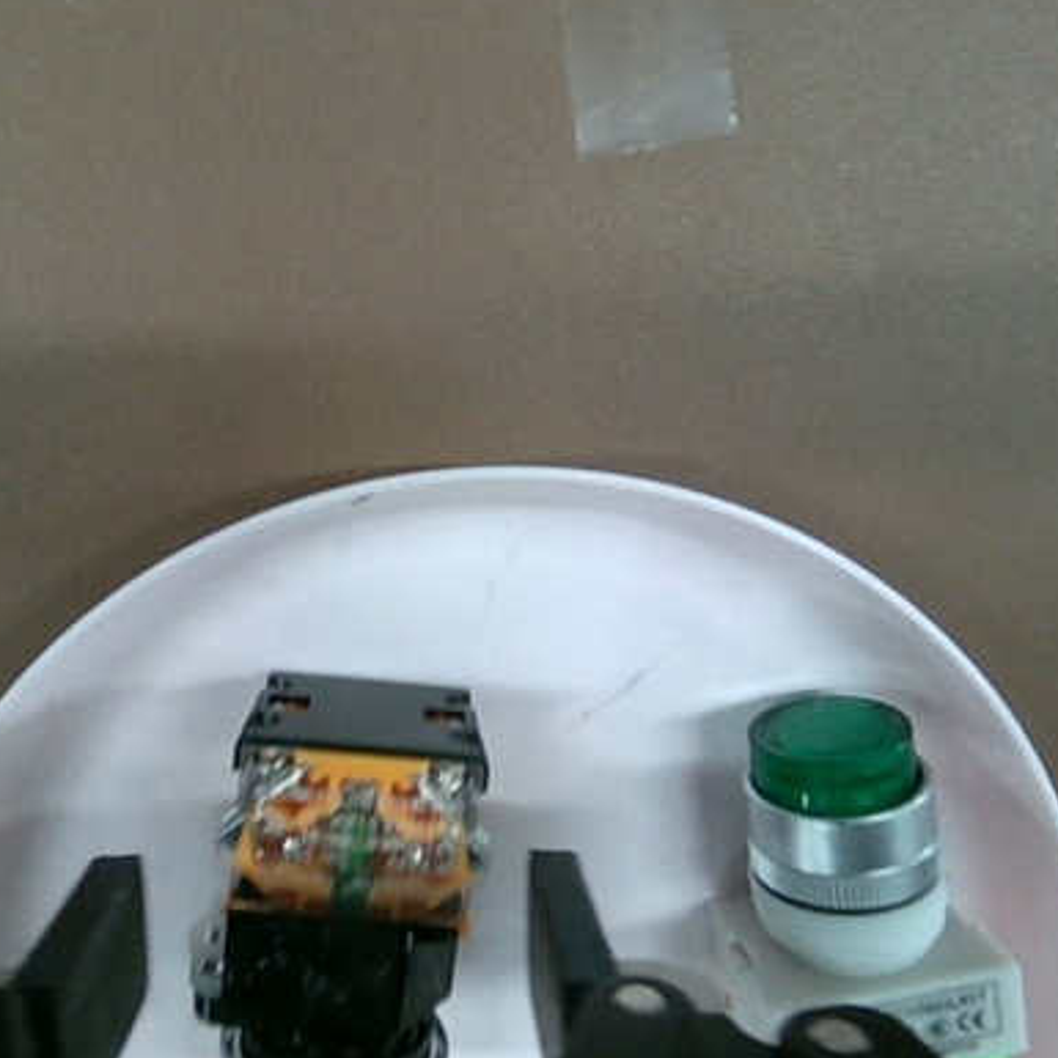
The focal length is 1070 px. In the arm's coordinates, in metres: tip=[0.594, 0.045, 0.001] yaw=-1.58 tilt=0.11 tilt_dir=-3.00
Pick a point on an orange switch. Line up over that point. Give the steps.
Orange switch: at (355, 864)
Going straight down, the gripper lands at: (337, 905)
Offset right in the picture ≈ 0.004 m
Offset up in the picture ≈ 0.017 m
Picture right, in the arm's axes = (cos(yaw), sin(yaw)) = (cos(-1.58), sin(-1.58)) = (-0.009, -1.000)
Picture up, in the arm's axes = (-sin(yaw), cos(yaw)) = (1.000, -0.009)
Move = offset right × picture right + offset up × picture up = 0.004 × (-0.009, -1.000) + 0.017 × (1.000, -0.009) = (0.017, -0.004) m
Target = tip + move = (0.594, 0.045) + (0.017, -0.004) = (0.611, 0.041) m
Length of the move = √(0.017² + (-0.004)²) = 0.017 m
Lined up before the move (within 0.02 m)? 0.017 < 0.02, so yes
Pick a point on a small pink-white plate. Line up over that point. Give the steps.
Small pink-white plate: at (586, 589)
Going straight down, the gripper lands at: (337, 905)
Offset right in the picture ≈ 0.039 m
Offset up in the picture ≈ 0.048 m
Picture right, in the arm's axes = (cos(yaw), sin(yaw)) = (cos(-1.58), sin(-1.58)) = (-0.009, -1.000)
Picture up, in the arm's axes = (-sin(yaw), cos(yaw)) = (1.000, -0.009)
Move = offset right × picture right + offset up × picture up = 0.039 × (-0.009, -1.000) + 0.048 × (1.000, -0.009) = (0.048, -0.039) m
Target = tip + move = (0.594, 0.045) + (0.048, -0.039) = (0.642, 0.006) m
Length of the move = √(0.048² + (-0.039)²) = 0.062 m
Lined up before the move (within 0.02 m)? 0.062 ≥ 0.02, so no
